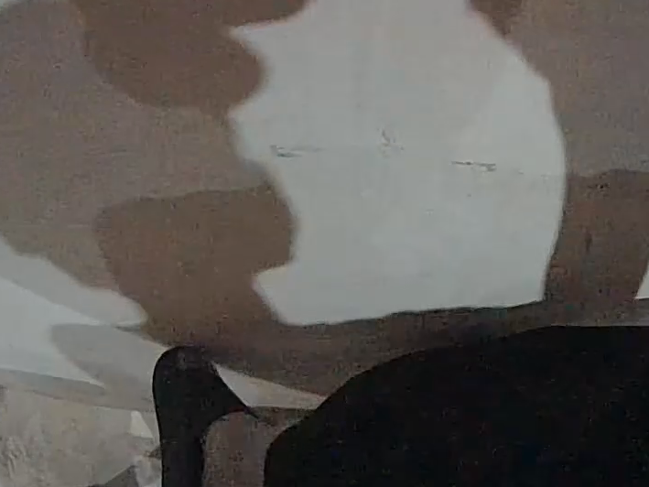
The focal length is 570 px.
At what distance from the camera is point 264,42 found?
0.23m

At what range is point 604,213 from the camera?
0.31 m

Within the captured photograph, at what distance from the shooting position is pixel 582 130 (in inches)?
9.74

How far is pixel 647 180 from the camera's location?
27.6 cm

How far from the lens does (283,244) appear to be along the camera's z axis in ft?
1.24

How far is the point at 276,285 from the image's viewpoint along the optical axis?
17.13 inches

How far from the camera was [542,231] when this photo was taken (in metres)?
0.33

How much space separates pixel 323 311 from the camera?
45.7 centimetres
